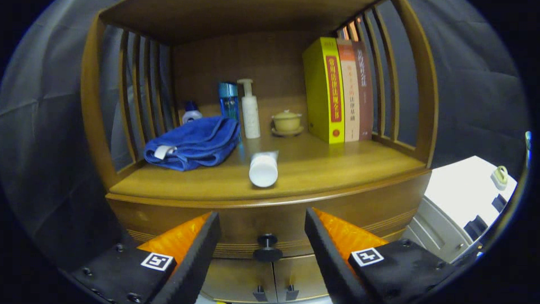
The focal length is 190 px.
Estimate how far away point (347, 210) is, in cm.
22.3
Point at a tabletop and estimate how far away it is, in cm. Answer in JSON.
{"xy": [347, 166], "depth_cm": 28.2}
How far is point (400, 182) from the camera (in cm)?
21.9
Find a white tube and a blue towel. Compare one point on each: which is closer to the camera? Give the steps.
White tube: pixel (264, 168), depth: about 23.9 cm
Blue towel: pixel (194, 143), depth: about 33.4 cm
Comparison: 23.9 < 33.4
Closer to the camera: white tube
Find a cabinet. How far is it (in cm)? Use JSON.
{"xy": [403, 202], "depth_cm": 22.7}
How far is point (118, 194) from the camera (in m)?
0.243
